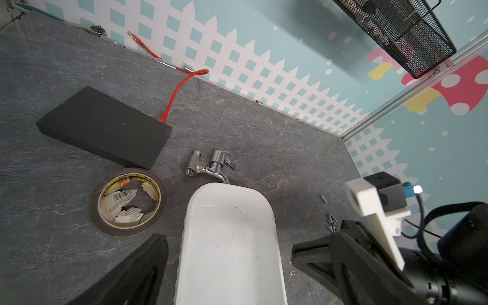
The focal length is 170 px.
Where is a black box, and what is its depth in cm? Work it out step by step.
Location: (92, 122)
Opposite edges: (93, 153), (114, 99)
Span in pixels = √((114 − 93)² + (153 − 99)²) = 58 px
Actual span ≈ 10.3 cm
Distance from the camera = focal length × actual span ÷ span in pixels = 170 × 10.3 ÷ 58 = 30.2 cm
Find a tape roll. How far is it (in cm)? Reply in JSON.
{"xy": [133, 174], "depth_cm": 27.9}
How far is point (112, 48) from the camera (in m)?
0.412
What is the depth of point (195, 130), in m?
0.416
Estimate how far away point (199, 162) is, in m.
0.352
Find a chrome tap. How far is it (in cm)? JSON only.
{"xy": [197, 167], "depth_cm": 34.1}
